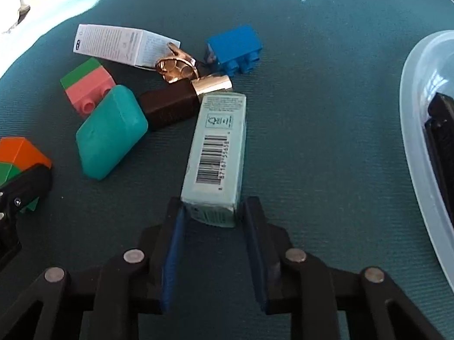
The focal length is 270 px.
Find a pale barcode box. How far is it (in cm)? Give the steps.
Pixel: (218, 152)
Endpoints: (189, 154), (243, 160)
Size in the image = sqrt((243 - 189)^2 + (160 - 154)^2) = 54 px
Actual size: about 2.5 cm
Depth = focal length * actual size / size in the image = 270 * 2.5 / 54 = 12.5 cm
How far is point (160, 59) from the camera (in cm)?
16.9
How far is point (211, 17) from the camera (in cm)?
23.5
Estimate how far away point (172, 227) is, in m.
0.093
